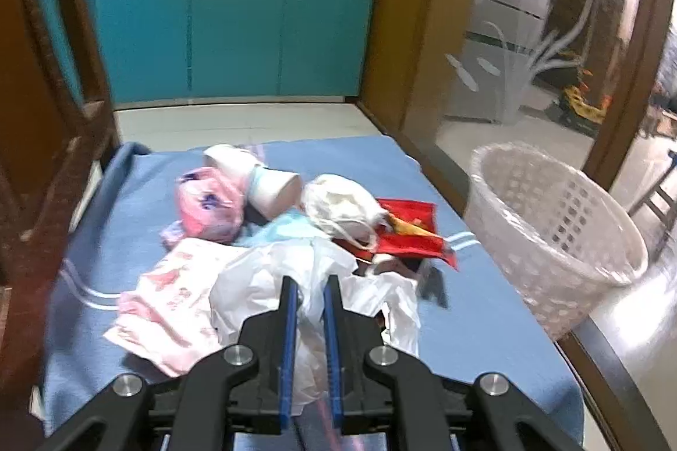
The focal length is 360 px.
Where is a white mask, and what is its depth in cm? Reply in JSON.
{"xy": [342, 202], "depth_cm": 29.6}
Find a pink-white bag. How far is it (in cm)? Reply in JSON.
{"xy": [173, 300], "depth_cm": 22.6}
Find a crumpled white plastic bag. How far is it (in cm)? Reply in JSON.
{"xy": [252, 283], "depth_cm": 12.0}
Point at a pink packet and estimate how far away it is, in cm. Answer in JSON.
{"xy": [208, 205], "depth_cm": 30.6}
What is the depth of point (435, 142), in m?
1.23
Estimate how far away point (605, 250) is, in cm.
38.0
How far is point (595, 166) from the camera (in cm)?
59.6
